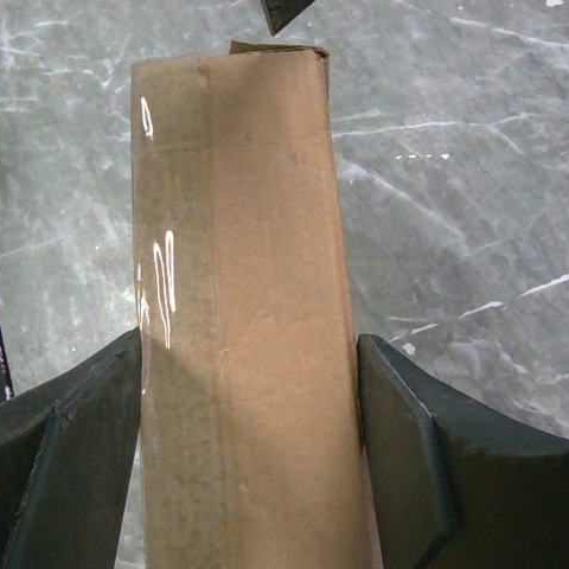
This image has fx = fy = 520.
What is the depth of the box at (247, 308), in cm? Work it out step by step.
Actual span ≈ 5.9 cm
Edge pixels: (137, 314), (350, 303)
Span in the image = √((350 − 137)² + (314 − 303)²) = 213 px
Depth = focal length × actual span / span in the image = 520 × 5.9 / 213 = 14.4 cm
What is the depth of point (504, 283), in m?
0.316
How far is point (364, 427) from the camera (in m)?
0.139
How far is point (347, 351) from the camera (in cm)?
14.0
